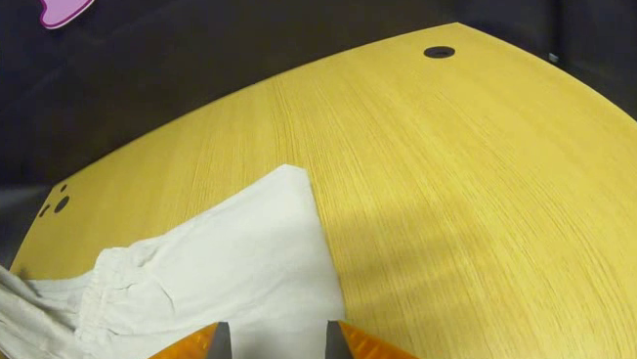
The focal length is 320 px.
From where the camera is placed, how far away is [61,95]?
0.442m

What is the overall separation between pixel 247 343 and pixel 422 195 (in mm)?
201

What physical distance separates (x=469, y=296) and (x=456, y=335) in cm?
3.2

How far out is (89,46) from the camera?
391 millimetres

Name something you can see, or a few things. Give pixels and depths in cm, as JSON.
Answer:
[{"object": "desk", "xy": [505, 205], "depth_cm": 22.8}]

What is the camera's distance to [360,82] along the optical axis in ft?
1.501

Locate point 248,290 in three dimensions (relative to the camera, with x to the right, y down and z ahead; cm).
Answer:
(-5.5, 10.3, 23.8)

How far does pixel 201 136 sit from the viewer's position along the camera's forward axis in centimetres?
50.2

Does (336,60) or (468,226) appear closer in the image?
(468,226)

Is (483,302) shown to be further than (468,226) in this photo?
No

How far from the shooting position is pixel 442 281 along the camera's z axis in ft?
0.668

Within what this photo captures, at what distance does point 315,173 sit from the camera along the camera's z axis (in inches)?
13.25

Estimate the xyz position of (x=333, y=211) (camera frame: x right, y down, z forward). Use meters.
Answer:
(0.014, 0.034, 0.289)

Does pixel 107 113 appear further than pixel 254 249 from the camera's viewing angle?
Yes

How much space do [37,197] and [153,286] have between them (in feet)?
2.427

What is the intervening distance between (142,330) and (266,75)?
20.62 inches

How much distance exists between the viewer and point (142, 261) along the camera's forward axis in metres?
0.293

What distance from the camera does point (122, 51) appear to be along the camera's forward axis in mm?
427
